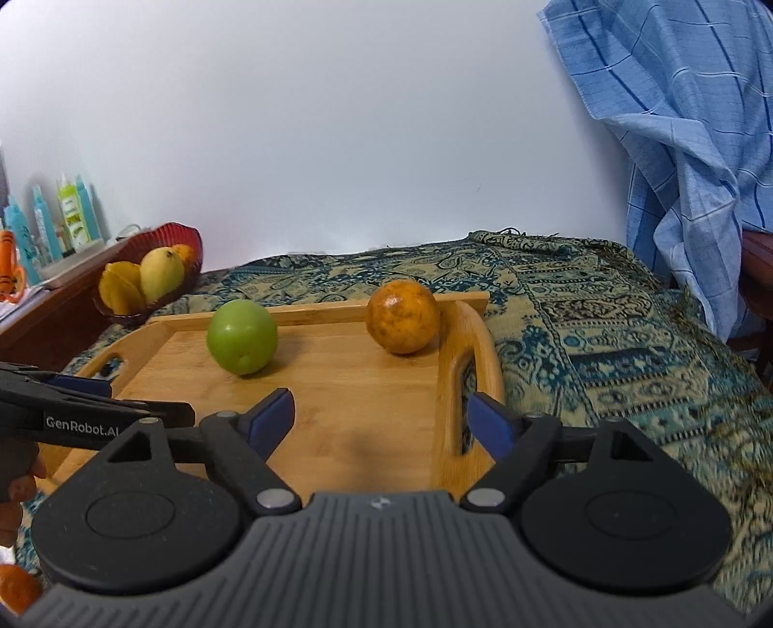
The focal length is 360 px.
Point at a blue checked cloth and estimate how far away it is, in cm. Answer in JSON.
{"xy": [632, 57], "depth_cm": 37.6}
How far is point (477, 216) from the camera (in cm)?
61.6
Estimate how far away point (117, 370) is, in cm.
32.2
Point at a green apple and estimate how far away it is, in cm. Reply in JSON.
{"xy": [242, 330], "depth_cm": 25.5}
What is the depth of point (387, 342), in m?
0.254
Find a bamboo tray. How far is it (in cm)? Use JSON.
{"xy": [377, 417], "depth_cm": 21.8}
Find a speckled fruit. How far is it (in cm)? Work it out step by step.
Location: (404, 312)
Endpoints: (377, 290), (429, 342)
Apparent size = √((429 − 377)² + (342 − 290)²) = 74 px
True size ≈ 5.3 cm
Depth = focal length × true size ÷ apparent size = 360 × 5.3 ÷ 74 = 25.8 cm
